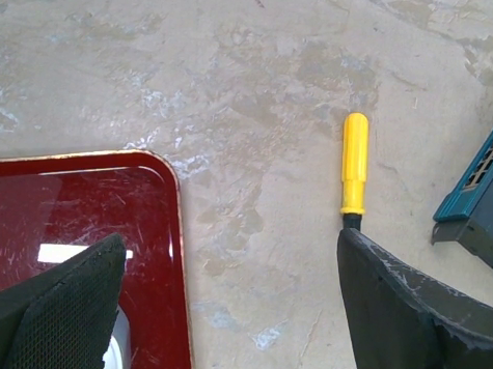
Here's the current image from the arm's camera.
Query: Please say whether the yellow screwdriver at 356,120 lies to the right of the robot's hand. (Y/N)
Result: Y
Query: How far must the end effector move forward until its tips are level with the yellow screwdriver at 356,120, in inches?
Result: The yellow screwdriver at 356,120: 7.1 inches.
